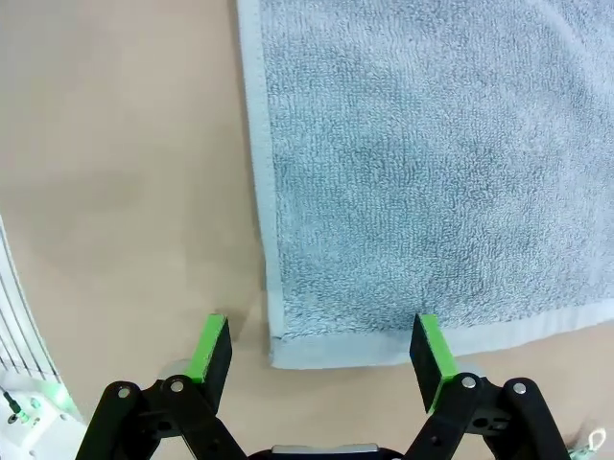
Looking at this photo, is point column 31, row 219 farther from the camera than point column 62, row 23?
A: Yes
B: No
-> A
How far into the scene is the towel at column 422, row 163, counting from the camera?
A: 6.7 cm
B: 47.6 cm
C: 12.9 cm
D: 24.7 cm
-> C
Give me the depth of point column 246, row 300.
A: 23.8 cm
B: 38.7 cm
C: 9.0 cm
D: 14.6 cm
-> D
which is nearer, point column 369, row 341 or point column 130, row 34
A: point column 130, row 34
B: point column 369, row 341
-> A
